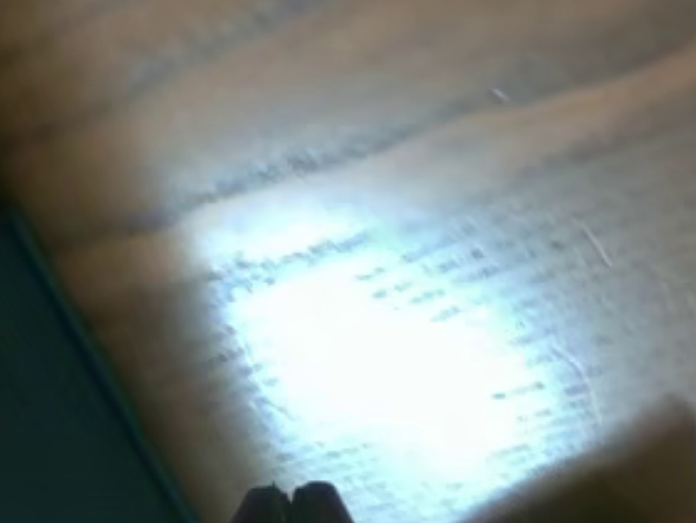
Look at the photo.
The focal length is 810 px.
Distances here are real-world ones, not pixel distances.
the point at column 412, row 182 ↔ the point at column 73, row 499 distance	9.2 cm
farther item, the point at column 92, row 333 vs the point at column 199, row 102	The point at column 92, row 333
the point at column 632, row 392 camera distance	17.5 cm
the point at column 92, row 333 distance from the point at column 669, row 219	12.3 cm
